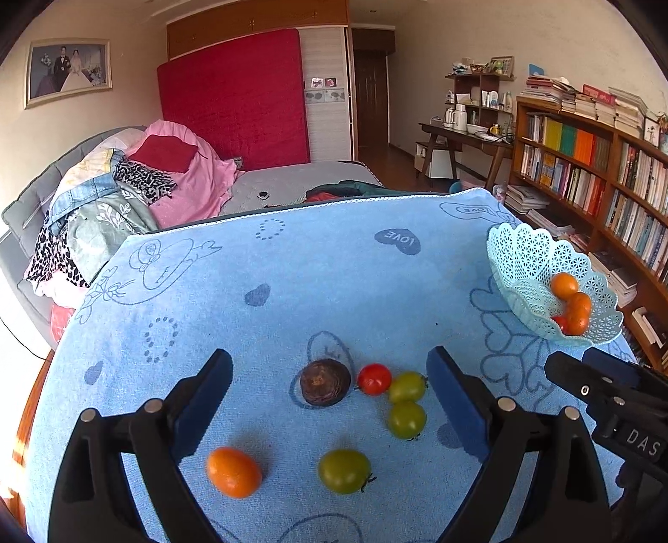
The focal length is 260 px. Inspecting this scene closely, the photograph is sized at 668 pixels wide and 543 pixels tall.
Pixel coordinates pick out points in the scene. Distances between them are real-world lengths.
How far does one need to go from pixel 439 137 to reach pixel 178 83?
3.14 metres

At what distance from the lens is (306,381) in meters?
0.20

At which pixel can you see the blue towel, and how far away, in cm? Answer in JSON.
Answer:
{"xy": [332, 273], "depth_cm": 32.6}

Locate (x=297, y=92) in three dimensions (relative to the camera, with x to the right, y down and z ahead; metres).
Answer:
(-0.399, -1.992, 2.404)

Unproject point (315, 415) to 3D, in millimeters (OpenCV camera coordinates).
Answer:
(-14, 116, 189)

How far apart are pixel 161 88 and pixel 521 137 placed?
12.224 feet

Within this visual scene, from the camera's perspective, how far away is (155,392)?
19.0cm

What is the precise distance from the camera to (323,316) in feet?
0.90

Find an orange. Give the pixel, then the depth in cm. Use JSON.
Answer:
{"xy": [233, 472], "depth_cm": 12.6}

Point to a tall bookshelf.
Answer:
(609, 167)

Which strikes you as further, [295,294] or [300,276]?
[300,276]

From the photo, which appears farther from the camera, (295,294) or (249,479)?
(295,294)

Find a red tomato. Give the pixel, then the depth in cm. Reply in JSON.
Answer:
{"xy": [374, 379], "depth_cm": 19.5}

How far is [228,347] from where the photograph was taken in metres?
0.24

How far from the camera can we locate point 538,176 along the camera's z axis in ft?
4.07

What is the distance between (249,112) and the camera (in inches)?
96.63

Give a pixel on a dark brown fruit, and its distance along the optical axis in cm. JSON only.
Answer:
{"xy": [325, 382], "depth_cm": 19.0}

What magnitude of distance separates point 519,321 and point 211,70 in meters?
3.42

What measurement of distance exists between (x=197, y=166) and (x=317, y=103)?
2.01 meters

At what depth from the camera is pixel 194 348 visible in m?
0.23

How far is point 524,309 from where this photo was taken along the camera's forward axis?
0.629 feet

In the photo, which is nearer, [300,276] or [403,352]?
[403,352]
